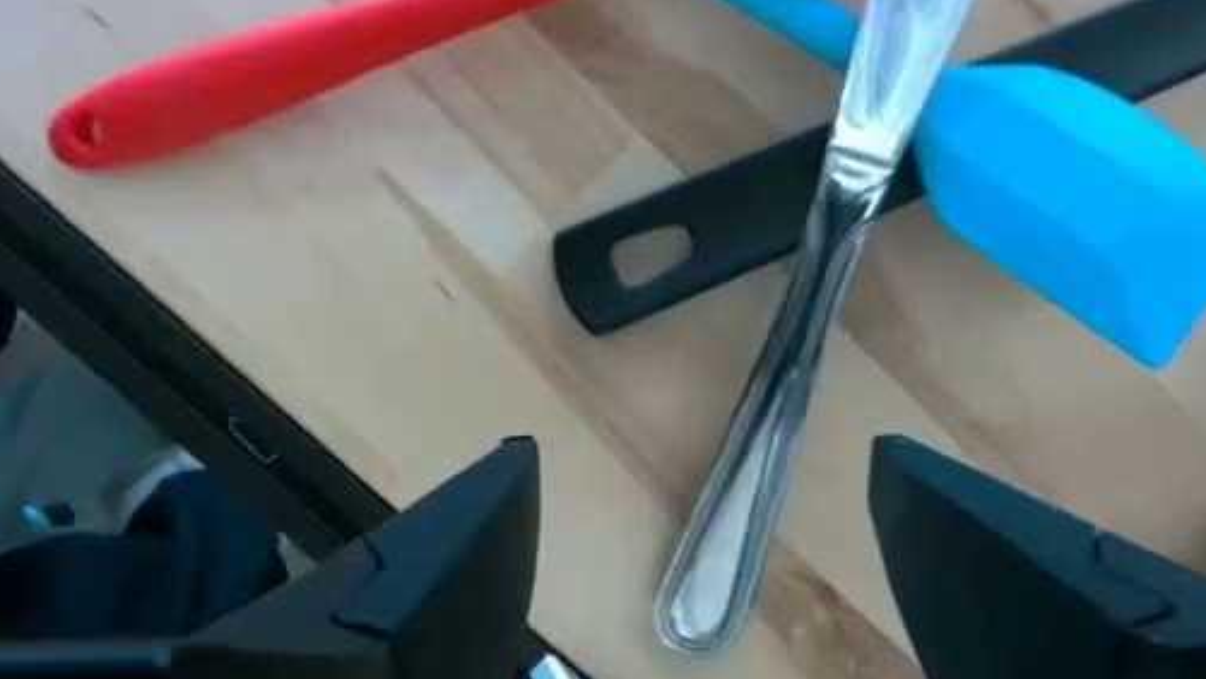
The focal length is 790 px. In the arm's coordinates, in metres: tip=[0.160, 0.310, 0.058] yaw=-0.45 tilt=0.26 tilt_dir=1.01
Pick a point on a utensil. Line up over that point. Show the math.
Utensil: pixel (896, 83)
Spot straight below the gripper: (690, 400)
Gap right in the image: about 0.037 m
Gap up in the image: about 0.062 m
Image right, in the arm's axes = (cos(yaw), sin(yaw)) = (cos(-0.45), sin(-0.45)) = (0.900, -0.435)
Image up, in the arm's axes = (-sin(yaw), cos(yaw)) = (0.435, 0.900)
Move = gap right * image right + gap up * image up = 0.037 * (0.900, -0.435) + 0.062 * (0.435, 0.900) = (0.060, 0.040) m
Target = tip + move = (0.160, 0.310) + (0.060, 0.040) = (0.220, 0.350) m
Length of the move = sqrt(0.060^2 + 0.040^2) = 0.072 m
Lined up to begin with (within 0.02 m)? 0.072 >= 0.02, so no
